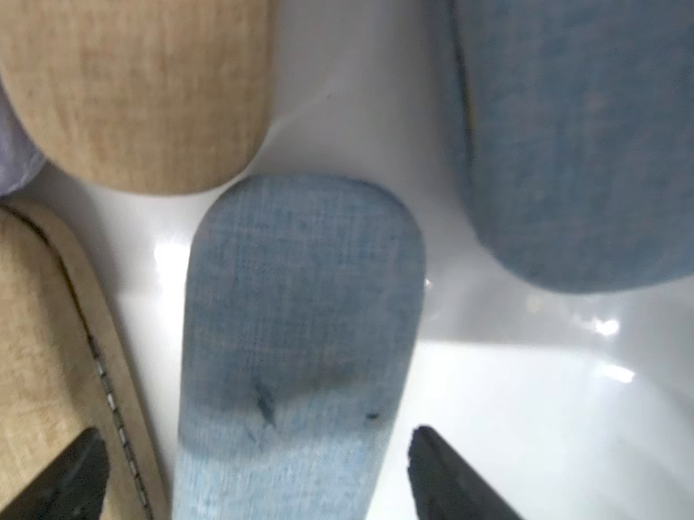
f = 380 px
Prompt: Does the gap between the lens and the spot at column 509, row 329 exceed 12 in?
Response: No.

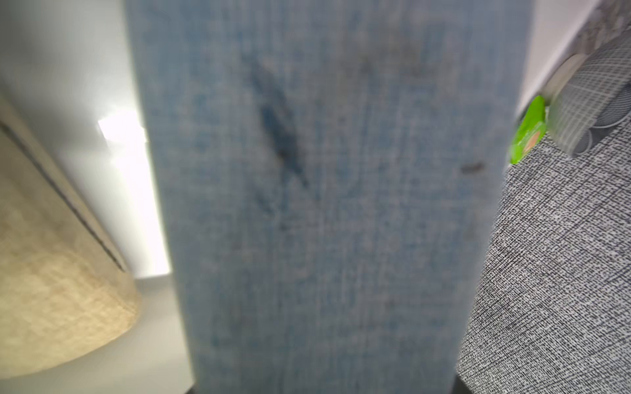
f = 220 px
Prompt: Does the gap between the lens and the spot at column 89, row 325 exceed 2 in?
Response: Yes.

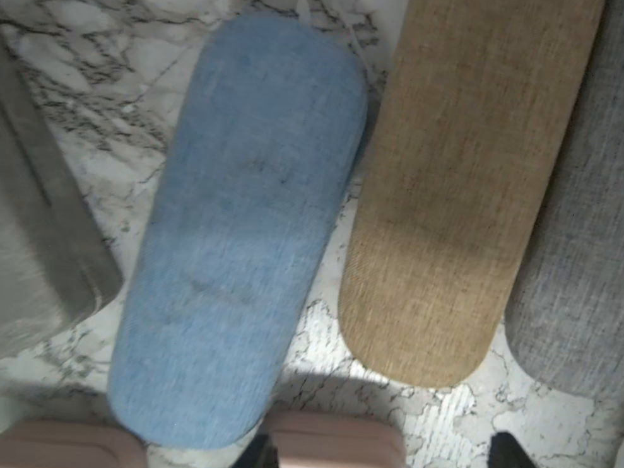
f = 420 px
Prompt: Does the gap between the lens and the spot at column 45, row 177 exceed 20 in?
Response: No.

